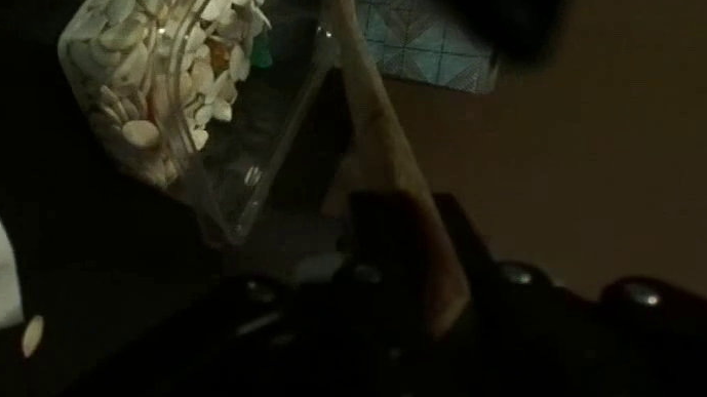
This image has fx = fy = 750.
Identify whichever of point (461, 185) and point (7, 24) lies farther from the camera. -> Point (461, 185) is further away.
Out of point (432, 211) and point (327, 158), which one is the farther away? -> That's point (327, 158).
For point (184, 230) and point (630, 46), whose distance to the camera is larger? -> Point (630, 46) is more distant.
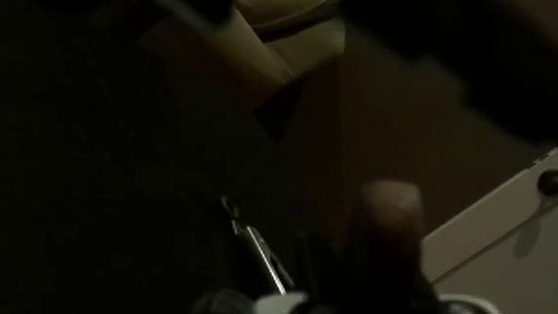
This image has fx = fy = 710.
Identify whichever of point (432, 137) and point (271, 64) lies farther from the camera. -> Point (432, 137) is further away.
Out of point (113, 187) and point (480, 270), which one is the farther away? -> That's point (480, 270).
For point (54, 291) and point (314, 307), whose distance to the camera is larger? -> Point (54, 291) is more distant.
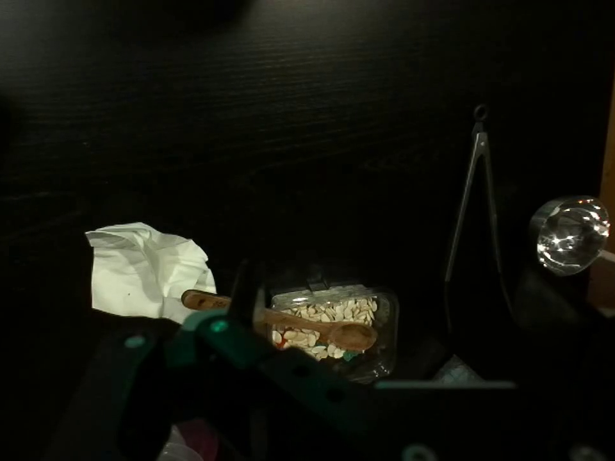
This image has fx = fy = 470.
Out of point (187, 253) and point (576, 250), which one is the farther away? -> That's point (576, 250).
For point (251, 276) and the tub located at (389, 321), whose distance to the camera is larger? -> The tub located at (389, 321) is more distant.
